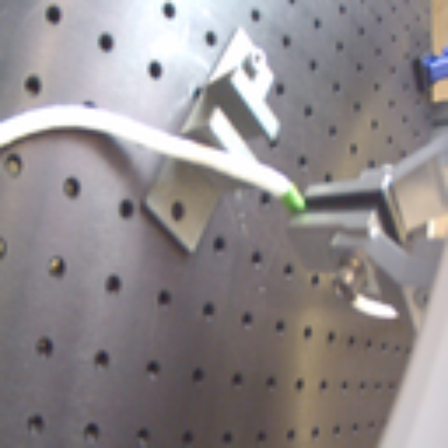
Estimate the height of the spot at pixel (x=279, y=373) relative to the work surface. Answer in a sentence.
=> It's 0.0cm up.
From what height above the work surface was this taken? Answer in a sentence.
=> The camera is at 14.4cm.
